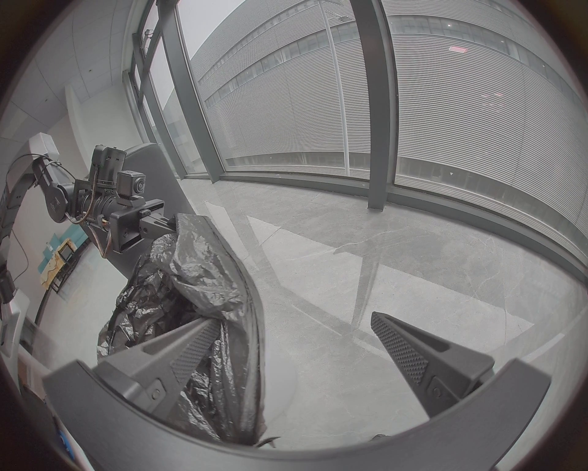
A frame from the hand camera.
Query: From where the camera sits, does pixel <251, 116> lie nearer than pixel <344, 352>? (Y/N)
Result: N
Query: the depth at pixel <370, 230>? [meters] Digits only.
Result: 0.503
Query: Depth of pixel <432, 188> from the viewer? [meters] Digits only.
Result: 0.498
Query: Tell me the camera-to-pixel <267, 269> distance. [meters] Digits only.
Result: 0.475
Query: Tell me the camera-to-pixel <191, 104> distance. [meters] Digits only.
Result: 0.960
